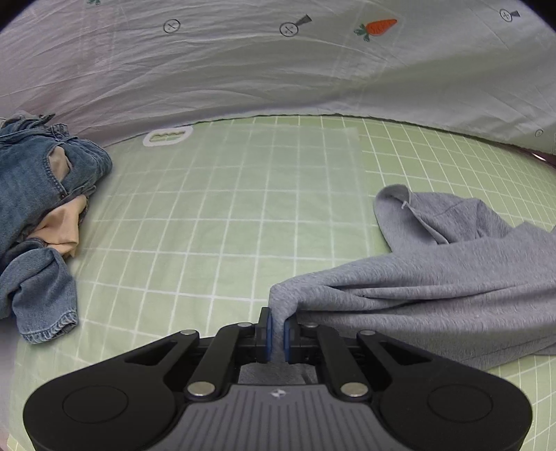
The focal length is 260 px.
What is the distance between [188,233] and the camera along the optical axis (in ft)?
0.922

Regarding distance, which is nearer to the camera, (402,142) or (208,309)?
(208,309)

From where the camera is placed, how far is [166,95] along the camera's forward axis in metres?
0.367

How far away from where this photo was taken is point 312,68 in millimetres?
348

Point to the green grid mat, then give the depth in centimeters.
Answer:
[226,215], 29.2 centimeters

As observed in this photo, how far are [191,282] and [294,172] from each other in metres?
0.189

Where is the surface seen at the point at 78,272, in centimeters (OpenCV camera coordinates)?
(-25.4, 2.6, 25.9)

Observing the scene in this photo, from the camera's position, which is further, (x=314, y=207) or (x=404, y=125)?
(x=404, y=125)

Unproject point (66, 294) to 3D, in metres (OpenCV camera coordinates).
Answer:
(-0.258, 0.052, 0.236)

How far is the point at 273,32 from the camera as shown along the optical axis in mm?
293

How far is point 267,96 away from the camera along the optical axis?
1.286ft

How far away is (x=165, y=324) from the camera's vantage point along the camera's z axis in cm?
22.6

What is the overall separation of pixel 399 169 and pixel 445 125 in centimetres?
21.5

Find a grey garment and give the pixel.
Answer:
(434, 278)

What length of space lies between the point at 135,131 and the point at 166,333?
397 mm

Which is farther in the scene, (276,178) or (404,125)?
(404,125)

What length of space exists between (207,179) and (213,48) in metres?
0.231

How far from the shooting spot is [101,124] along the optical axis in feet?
1.233

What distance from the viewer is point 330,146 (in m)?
0.356

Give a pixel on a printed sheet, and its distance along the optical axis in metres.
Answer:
(278, 69), 0.351 metres
